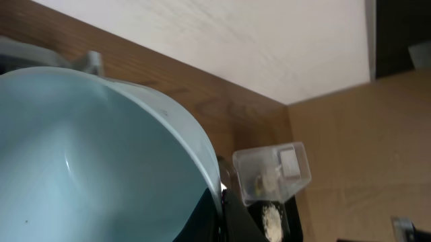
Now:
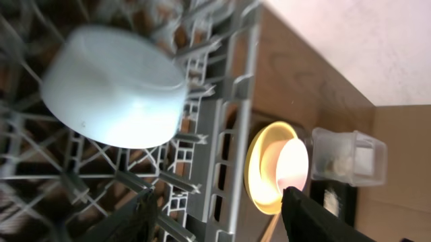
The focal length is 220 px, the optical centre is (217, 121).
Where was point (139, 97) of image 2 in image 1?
out of view
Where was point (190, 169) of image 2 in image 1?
out of view
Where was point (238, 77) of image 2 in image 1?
hidden
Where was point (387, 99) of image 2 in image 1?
[293, 98]
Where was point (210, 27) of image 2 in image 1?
hidden
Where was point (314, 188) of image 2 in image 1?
[252, 212]
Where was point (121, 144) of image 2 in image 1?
out of view
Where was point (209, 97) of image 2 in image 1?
hidden
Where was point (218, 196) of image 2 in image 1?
out of view
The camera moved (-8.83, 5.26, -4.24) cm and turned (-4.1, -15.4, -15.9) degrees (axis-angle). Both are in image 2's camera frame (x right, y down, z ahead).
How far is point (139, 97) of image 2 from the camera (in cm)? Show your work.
In image 1: out of view, so can't triangulate
Depth by eye ~ 16.0 cm
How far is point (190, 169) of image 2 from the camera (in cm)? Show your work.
In image 1: out of view, so can't triangulate
Depth by eye ~ 31.4 cm
